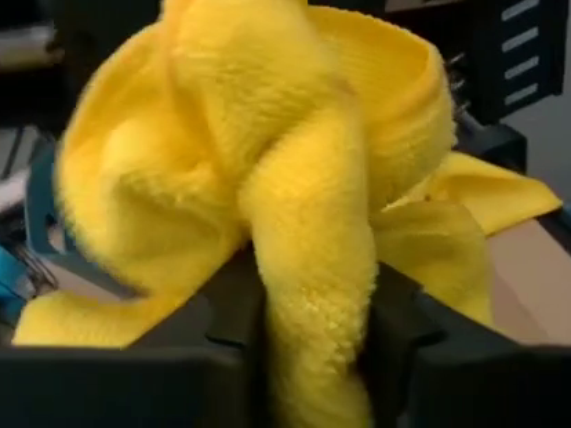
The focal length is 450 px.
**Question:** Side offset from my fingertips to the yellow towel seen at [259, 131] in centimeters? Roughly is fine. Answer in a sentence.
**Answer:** The lateral offset of the yellow towel from the gripper fingertips is 1 cm to the left.

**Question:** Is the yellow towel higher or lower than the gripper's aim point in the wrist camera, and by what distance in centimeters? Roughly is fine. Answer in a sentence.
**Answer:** The gripper's vertical error to the yellow towel, expressed in its own frame, is 4 cm up.

